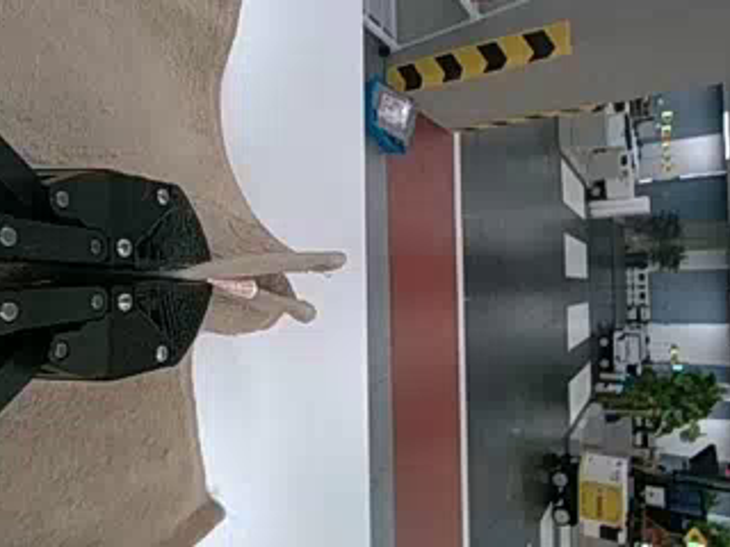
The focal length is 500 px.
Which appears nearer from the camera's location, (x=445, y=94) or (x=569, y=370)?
(x=445, y=94)

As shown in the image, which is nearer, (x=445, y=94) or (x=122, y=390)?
(x=122, y=390)

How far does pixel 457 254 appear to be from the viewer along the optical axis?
3.069 meters

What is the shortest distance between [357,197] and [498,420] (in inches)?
138.39

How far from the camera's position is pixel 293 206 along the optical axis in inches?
16.78

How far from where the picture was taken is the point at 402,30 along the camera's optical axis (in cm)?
217.8

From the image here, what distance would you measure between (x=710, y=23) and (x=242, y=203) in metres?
2.056

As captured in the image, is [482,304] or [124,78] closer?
[124,78]

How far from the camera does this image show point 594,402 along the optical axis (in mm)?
7698

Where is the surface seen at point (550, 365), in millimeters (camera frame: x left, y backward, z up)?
(-1979, -5218, -983)

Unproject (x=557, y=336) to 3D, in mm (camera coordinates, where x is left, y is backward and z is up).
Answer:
(-2196, -5584, -715)

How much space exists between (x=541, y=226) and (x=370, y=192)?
3.456 m

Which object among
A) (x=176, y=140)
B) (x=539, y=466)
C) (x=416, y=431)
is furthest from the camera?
(x=539, y=466)

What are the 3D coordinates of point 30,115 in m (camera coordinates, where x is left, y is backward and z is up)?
(0.166, -0.247, 0.079)

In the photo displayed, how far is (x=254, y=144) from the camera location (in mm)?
388

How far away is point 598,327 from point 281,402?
923.0cm

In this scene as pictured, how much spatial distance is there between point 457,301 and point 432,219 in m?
0.578

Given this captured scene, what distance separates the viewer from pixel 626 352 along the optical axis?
8414mm

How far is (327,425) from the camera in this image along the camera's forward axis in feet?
1.500

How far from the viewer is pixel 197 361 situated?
0.335 m

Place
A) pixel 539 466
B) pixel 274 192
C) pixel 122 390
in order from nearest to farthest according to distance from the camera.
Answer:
pixel 122 390 → pixel 274 192 → pixel 539 466

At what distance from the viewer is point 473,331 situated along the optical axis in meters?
3.271

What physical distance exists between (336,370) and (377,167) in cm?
183.5
